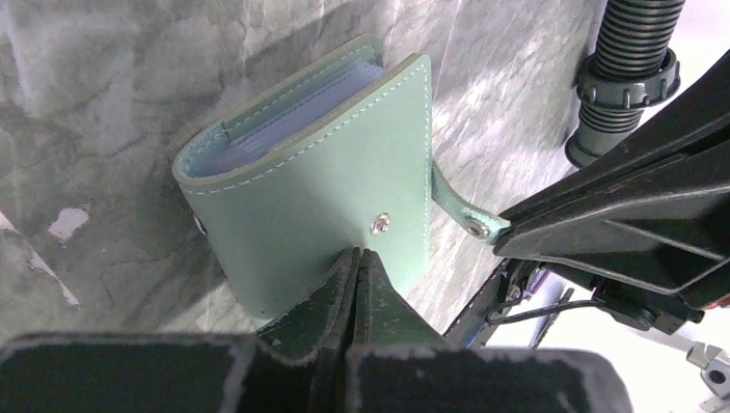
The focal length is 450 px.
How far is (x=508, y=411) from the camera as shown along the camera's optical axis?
0.100 ft

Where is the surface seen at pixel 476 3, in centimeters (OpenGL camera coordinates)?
(4.6, 8.4, -18.2)

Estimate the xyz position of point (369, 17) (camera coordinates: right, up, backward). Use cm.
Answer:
(0.1, 5.9, -13.8)

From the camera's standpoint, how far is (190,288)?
130mm

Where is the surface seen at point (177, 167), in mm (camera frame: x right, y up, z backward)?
(-42, 9, -101)

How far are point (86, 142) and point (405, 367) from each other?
3.42 inches

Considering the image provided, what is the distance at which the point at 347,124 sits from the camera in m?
0.115

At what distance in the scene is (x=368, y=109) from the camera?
0.119m

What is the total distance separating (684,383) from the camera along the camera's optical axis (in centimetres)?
86.2

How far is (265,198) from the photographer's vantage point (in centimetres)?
10.8

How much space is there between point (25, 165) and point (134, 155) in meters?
0.020

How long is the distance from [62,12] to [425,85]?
8.8cm

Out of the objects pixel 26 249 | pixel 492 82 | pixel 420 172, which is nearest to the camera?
pixel 26 249

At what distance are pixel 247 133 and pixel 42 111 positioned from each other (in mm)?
45

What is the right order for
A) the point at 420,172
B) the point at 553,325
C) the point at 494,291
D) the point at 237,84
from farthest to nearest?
the point at 553,325 → the point at 494,291 → the point at 420,172 → the point at 237,84

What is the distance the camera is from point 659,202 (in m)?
0.135

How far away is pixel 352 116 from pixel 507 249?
7.3 centimetres

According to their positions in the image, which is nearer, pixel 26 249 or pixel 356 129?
pixel 26 249

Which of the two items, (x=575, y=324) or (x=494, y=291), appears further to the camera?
(x=575, y=324)

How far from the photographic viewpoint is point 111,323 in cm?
11.4

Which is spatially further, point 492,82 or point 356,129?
point 492,82

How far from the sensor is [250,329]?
0.524 feet

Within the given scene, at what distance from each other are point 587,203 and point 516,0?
0.119m
